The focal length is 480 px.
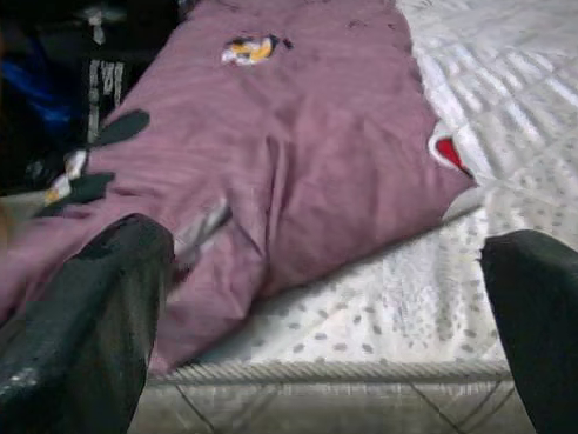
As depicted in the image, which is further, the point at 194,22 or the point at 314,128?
the point at 194,22

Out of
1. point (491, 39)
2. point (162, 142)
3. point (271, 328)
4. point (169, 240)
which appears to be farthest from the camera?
point (491, 39)

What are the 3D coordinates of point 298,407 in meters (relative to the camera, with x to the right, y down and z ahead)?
(0.006, 0.123, 0.308)

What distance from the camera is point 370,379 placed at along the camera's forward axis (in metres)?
0.31

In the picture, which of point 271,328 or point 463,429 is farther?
point 271,328

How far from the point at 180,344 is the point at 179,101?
0.41 metres

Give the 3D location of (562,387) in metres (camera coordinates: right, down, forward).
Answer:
(0.043, 0.027, 0.074)

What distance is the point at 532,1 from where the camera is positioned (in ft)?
3.31

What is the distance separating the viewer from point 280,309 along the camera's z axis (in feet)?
1.17

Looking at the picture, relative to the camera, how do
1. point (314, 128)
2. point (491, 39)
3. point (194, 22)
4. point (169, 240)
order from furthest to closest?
point (194, 22) → point (491, 39) → point (314, 128) → point (169, 240)

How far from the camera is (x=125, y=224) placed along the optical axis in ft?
0.29

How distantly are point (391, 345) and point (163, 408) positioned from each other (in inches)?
6.20

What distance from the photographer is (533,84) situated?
0.66 metres

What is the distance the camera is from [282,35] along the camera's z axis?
0.85 metres

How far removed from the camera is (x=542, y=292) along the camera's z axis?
0.259ft

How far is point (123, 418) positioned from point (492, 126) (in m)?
0.58

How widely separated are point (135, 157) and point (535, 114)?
47.6 centimetres

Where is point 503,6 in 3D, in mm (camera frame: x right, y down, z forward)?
(445, -436, 991)

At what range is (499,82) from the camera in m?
0.67

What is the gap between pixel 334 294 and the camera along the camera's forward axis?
14.37 inches

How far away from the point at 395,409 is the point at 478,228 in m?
0.19

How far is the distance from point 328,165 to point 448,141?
0.557ft

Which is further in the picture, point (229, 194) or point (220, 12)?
point (220, 12)
